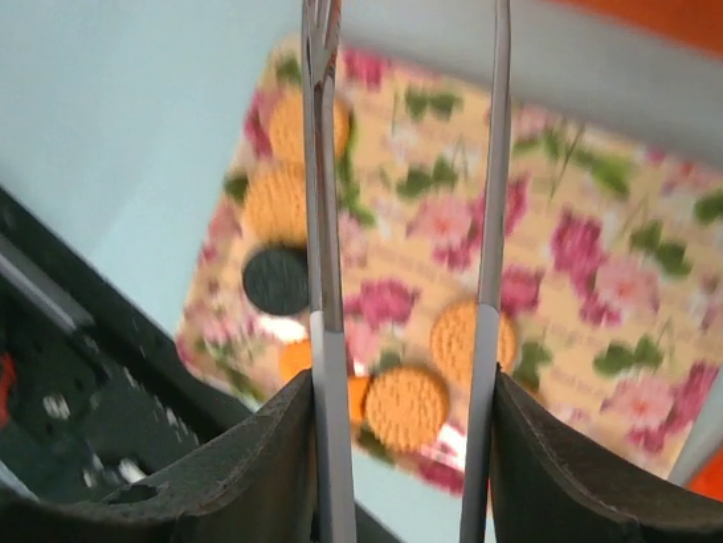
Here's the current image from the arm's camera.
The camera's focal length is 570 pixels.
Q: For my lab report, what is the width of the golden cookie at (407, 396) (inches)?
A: roughly 1.9 inches
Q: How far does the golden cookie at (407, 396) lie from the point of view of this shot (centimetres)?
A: roughly 32.8 centimetres
